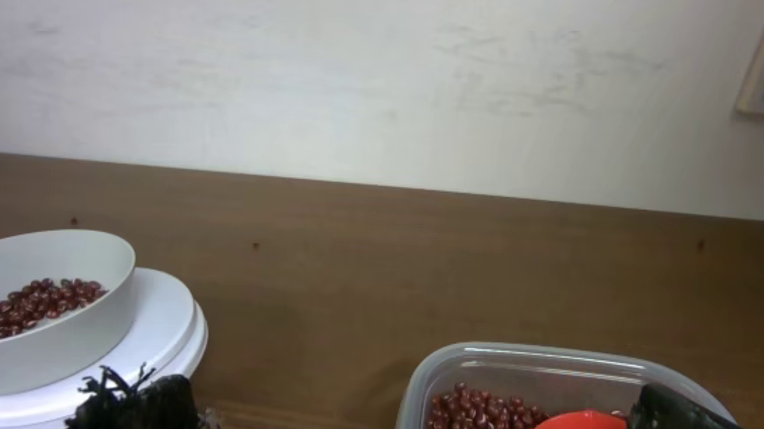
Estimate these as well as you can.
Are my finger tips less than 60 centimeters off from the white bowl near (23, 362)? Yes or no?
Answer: yes
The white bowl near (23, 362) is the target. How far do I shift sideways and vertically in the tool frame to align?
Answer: left: 20.7 centimeters, down: 8.7 centimeters
